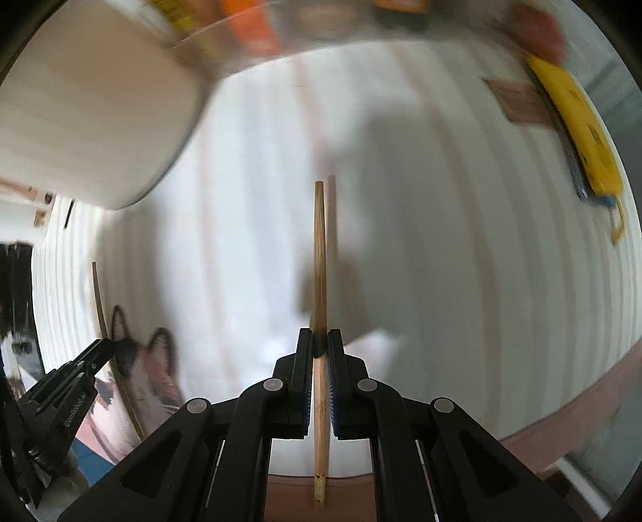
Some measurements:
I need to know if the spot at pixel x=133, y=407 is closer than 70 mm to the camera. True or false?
False
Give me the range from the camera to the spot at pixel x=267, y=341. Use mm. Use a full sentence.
Relative to the camera, the spot at pixel x=267, y=341 sits at a depth of 132 mm.
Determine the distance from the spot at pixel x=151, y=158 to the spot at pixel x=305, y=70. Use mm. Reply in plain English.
Straight-line distance, the spot at pixel x=151, y=158 to the spot at pixel x=305, y=70: 137 mm.
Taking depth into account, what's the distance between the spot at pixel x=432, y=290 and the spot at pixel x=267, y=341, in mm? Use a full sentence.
From the spot at pixel x=432, y=290 to the spot at pixel x=267, y=341 it is 92 mm.
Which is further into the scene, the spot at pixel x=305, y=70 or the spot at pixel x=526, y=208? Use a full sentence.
Checking the spot at pixel x=305, y=70 against the spot at pixel x=526, y=208, the farther from the camera turns out to be the spot at pixel x=305, y=70.
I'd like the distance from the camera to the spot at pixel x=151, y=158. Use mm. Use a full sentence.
Seen from the camera, the spot at pixel x=151, y=158 lies at a depth of 150 mm.
